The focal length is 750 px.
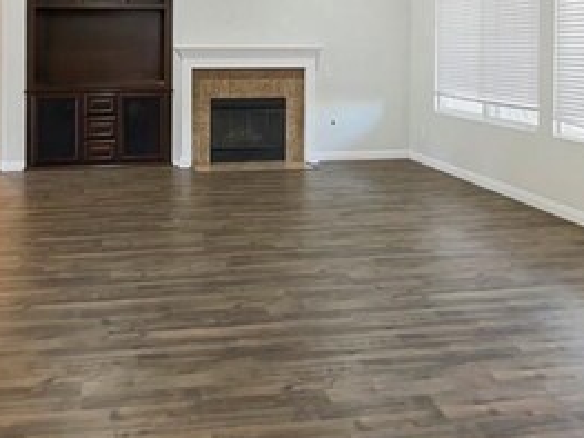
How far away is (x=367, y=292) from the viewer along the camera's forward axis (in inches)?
162

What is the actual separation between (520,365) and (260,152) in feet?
19.4

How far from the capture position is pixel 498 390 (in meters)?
2.99

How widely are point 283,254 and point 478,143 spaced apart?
11.1ft

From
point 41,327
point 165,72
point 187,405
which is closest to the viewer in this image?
point 187,405

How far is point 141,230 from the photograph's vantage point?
17.8 ft

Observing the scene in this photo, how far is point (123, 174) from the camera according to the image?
7.83 m

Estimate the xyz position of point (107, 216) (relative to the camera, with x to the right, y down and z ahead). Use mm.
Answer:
(-1458, -26, 5829)

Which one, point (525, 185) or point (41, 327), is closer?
point (41, 327)

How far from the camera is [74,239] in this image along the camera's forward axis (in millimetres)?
5134

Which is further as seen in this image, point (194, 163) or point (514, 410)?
point (194, 163)

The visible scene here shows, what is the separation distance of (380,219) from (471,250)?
1030 millimetres

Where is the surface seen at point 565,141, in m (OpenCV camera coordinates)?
(2.11, -0.63, 6.05)

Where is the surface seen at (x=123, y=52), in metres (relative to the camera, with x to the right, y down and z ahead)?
(-1.96, -1.94, 8.42)

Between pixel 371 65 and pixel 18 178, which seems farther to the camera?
pixel 371 65

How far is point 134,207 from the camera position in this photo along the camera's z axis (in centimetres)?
618

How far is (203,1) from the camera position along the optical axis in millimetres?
8391

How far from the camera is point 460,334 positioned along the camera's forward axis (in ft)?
11.6

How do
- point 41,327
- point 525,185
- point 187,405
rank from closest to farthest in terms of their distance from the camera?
point 187,405 < point 41,327 < point 525,185

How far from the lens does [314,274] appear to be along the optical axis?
14.6 feet

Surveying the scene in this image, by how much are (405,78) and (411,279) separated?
5250 millimetres

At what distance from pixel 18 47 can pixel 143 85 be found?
142cm

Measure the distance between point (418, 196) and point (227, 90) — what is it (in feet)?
9.27
